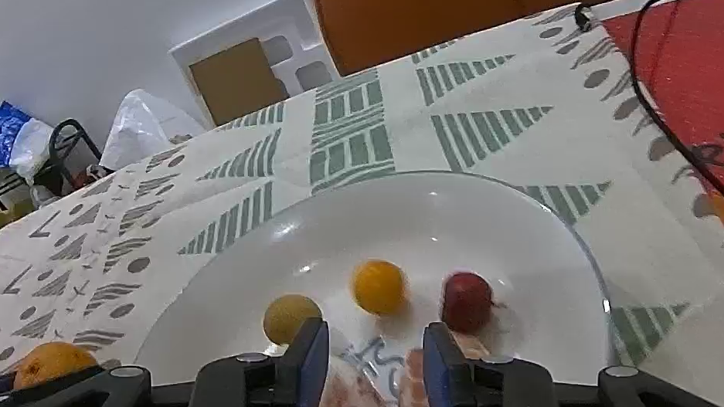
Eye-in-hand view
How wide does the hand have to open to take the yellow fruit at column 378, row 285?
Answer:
25 mm.
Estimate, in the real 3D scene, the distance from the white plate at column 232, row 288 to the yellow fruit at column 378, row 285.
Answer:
78 mm.
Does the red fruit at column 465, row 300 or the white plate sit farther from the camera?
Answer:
The white plate.
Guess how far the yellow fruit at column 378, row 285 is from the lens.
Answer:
250 mm.
